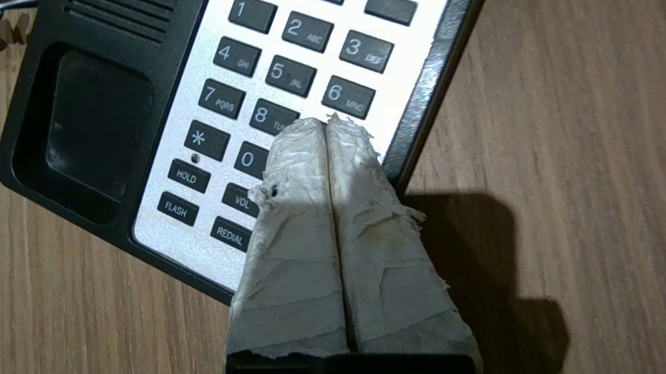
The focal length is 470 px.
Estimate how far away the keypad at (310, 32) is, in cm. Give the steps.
Real size: about 1.4 cm
Edge pixels: (285, 23), (327, 38)
Size in the image = sqrt((327 - 285)^2 + (38 - 23)^2) = 45 px
Distance = focal length * real size / size in the image = 470 * 1.4 / 45 = 14.6 cm
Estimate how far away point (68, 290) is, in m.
0.20
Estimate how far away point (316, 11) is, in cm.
14.1
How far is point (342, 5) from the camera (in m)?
0.14
